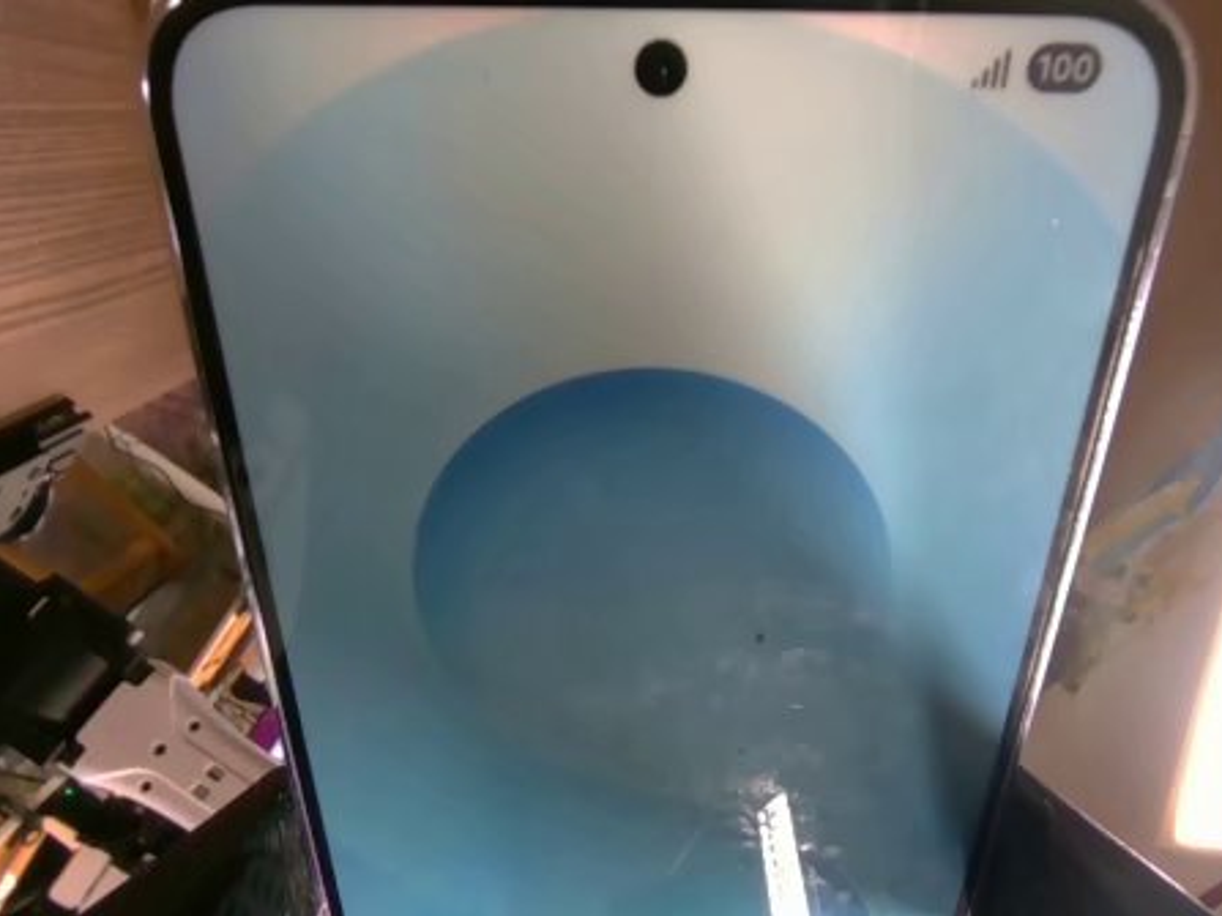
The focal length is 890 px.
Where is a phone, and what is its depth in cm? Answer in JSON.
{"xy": [665, 277], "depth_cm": 6.9}
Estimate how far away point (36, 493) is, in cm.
53.5
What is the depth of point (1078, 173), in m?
0.064
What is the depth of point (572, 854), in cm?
9.2
